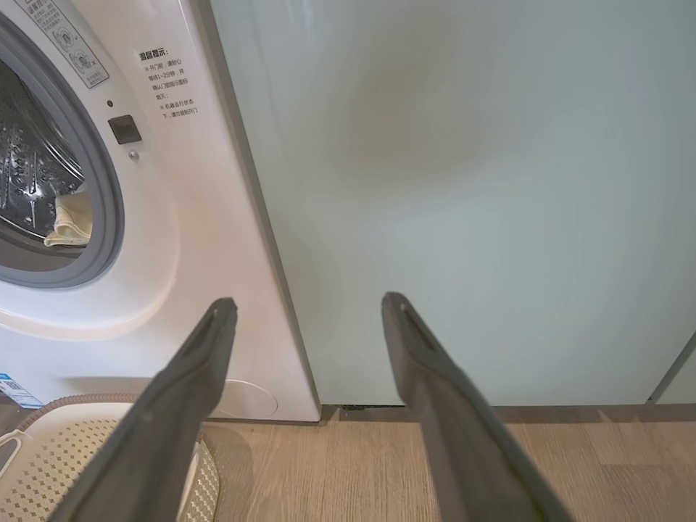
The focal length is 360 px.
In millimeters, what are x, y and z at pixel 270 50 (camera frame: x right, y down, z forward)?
(-53, -145, 238)

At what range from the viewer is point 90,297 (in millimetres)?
423

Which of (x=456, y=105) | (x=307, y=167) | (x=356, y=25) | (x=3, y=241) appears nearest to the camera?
(x=356, y=25)

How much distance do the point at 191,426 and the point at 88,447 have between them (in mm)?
630

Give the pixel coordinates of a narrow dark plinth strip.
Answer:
(500, 412)

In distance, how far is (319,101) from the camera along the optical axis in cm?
25.8

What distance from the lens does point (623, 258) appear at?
0.333 m

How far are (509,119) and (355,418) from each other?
18.96 inches

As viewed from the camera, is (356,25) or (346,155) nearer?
(356,25)

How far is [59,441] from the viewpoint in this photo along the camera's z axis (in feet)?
1.595

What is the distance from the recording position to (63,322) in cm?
45.5

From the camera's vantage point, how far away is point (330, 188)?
0.301 meters

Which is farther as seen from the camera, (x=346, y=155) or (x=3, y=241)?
(x=3, y=241)

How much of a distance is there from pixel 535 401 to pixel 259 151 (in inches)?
17.60

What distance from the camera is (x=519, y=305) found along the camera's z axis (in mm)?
373

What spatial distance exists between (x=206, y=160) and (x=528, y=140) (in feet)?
0.818

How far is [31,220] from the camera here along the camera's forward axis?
48.8cm

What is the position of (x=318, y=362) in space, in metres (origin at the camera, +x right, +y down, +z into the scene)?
(-0.038, 0.128, 0.451)
